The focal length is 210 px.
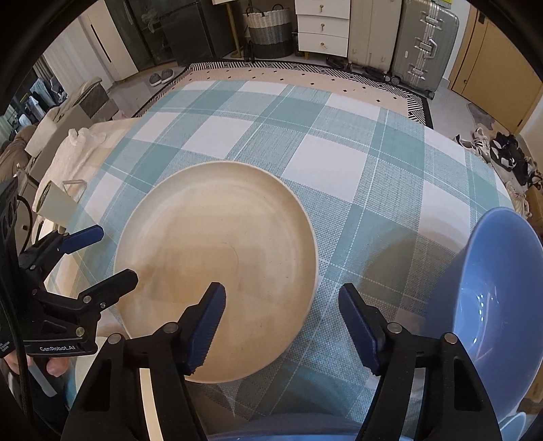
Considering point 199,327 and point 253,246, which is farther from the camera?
point 253,246

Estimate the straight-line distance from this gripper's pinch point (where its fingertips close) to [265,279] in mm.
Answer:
61

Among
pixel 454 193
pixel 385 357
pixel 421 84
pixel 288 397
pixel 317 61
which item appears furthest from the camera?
pixel 317 61

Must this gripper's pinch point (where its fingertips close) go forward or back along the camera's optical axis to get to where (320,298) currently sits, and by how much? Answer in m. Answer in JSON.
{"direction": "forward", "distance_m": 0.051}

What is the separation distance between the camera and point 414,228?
0.637ft

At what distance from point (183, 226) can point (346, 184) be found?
186mm

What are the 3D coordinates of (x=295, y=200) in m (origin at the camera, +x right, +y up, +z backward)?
(0.012, 0.031, -0.185)

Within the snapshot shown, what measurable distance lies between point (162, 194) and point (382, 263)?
9.79 inches

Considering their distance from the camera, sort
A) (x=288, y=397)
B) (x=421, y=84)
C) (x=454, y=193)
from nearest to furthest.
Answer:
1. (x=288, y=397)
2. (x=454, y=193)
3. (x=421, y=84)

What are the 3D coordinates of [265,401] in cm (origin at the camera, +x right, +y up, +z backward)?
(-1.5, -15.6, -14.9)

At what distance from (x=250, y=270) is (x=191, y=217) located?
0.09m

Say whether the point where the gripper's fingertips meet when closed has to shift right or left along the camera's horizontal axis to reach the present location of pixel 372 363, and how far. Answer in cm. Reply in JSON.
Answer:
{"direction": "right", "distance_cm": 3.4}

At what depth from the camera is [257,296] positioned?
183 mm

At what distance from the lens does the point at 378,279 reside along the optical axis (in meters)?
0.18

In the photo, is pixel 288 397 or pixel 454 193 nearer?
pixel 288 397

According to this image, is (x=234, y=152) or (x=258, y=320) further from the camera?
(x=234, y=152)

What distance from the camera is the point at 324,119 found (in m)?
0.26

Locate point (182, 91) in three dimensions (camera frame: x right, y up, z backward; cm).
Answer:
(-22.0, 32.1, -34.6)

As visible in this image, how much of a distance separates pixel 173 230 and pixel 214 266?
0.225 ft

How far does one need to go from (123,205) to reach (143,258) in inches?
4.22

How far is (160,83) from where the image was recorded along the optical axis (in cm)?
144.0

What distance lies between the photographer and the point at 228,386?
15.6 centimetres

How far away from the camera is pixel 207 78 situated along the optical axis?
129.4 centimetres

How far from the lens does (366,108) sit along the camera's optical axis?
269 millimetres

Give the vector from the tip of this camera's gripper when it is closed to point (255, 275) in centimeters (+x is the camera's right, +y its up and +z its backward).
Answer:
(-2.5, -0.1, -6.1)

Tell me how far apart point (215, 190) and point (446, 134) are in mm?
1445

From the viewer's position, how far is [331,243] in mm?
197
